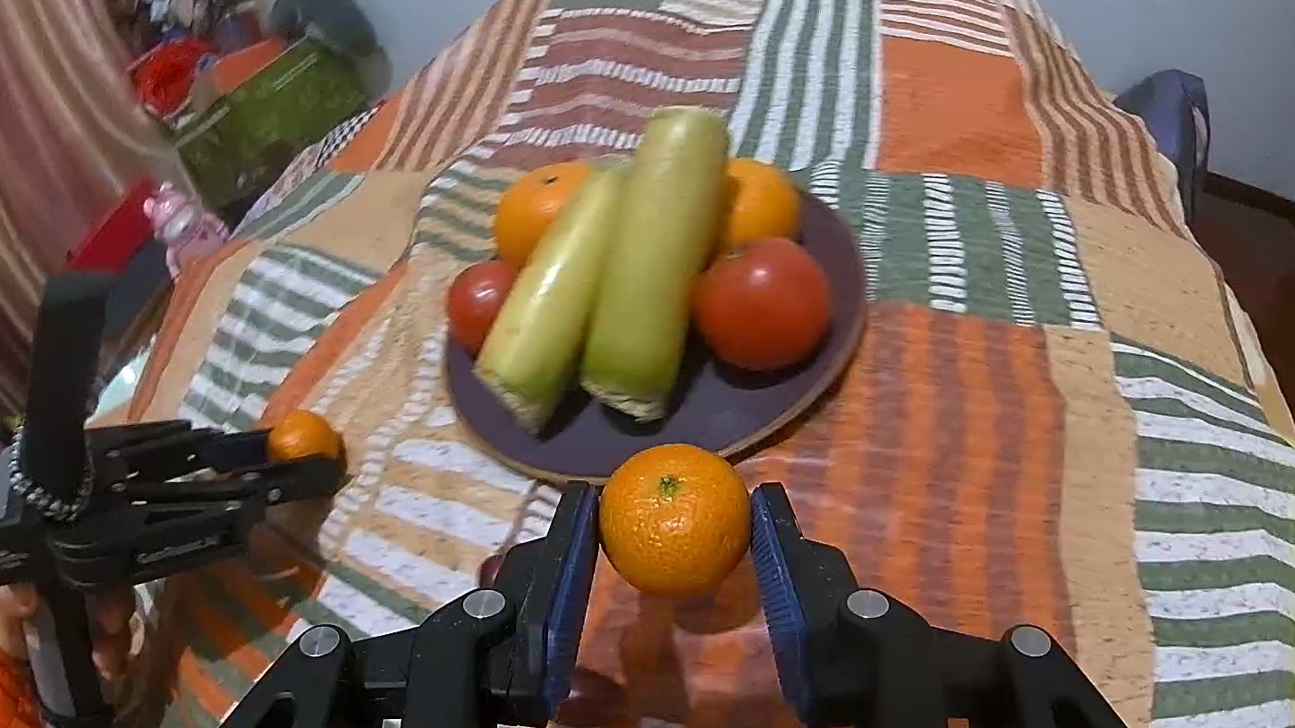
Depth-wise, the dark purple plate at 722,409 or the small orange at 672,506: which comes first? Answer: small orange
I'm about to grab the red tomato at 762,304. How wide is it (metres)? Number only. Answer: 0.048
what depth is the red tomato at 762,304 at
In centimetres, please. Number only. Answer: 18.4
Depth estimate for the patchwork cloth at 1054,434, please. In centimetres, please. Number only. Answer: 16.4
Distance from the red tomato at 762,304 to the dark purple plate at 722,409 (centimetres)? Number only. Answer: 4.1
